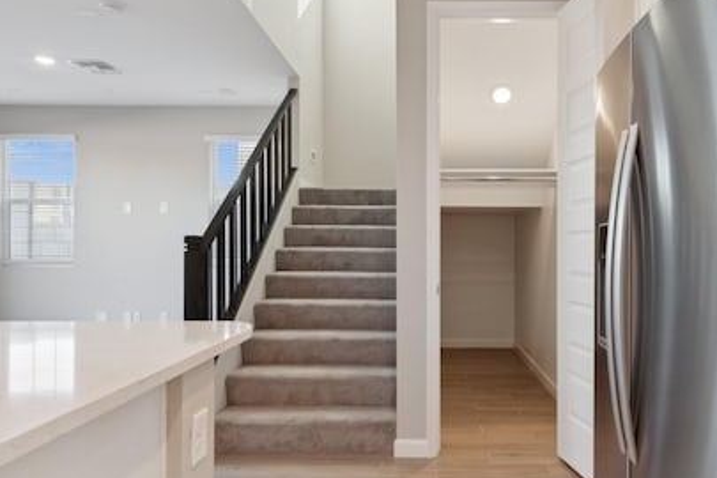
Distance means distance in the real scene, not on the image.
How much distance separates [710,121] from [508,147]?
4267 mm

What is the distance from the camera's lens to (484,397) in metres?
4.05

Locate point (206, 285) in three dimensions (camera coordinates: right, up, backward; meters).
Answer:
(-0.83, -0.27, -3.32)

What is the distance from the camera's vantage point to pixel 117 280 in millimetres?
6748

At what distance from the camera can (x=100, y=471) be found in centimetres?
95

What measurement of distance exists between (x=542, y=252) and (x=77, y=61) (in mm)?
4317

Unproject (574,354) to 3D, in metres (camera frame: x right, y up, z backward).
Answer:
(1.08, -0.58, -2.68)

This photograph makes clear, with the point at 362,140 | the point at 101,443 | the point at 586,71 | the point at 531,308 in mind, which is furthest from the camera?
the point at 362,140

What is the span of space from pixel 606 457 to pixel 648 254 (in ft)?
2.42

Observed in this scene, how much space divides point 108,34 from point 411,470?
12.6 feet

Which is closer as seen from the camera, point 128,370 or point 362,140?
point 128,370

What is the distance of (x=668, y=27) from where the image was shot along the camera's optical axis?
3.71ft

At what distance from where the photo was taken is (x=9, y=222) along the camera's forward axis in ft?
23.1

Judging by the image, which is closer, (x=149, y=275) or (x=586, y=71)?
(x=586, y=71)

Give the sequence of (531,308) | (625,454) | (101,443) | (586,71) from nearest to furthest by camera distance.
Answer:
1. (101,443)
2. (625,454)
3. (586,71)
4. (531,308)

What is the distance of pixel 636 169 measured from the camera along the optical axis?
1.26 meters

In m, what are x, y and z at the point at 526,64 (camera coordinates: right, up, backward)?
(1.42, 1.46, -4.60)

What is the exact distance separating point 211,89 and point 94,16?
5.95ft

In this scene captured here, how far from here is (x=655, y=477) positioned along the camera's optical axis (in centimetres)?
116

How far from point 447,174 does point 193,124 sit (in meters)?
3.39

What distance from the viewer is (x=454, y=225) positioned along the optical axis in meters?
5.91

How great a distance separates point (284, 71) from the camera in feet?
17.2

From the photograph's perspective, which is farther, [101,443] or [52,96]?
[52,96]
